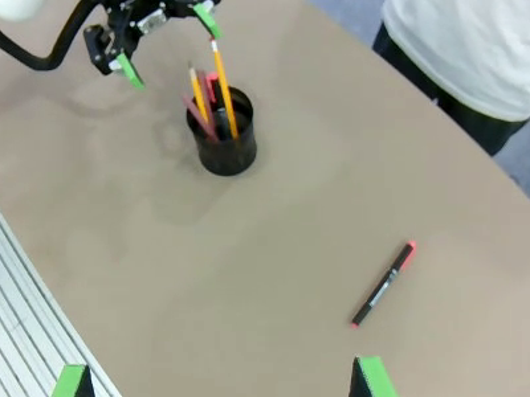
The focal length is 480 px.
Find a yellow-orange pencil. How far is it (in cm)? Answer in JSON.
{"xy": [228, 105], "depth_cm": 58.2}
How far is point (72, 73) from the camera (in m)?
0.74
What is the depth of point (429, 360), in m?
0.55
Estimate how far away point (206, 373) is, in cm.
57.8
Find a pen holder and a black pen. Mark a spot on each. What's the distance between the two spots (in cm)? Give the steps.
Pen holder: pixel (224, 155), depth ≈ 59.9 cm
Black pen: pixel (404, 257), depth ≈ 58.0 cm
Difference in the image plane ≈ 26.3 cm
Depth difference = 59.9 − 58.0 = 1.9 cm
Total distance = √(difference in the image plane² + depth difference²) = √(26.3² + 1.9²) = 26.4 cm
